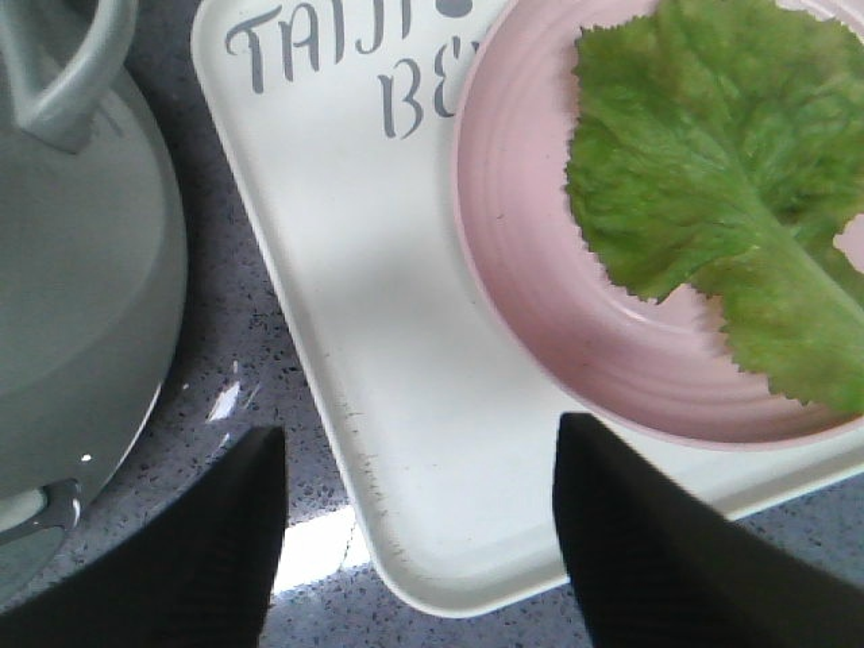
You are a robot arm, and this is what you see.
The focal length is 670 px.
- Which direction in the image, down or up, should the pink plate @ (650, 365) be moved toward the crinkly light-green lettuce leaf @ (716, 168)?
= up
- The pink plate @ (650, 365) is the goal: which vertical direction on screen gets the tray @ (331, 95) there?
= down
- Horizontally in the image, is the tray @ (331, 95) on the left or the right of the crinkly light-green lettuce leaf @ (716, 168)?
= left
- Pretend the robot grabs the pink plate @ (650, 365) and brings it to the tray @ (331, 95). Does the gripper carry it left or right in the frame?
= left
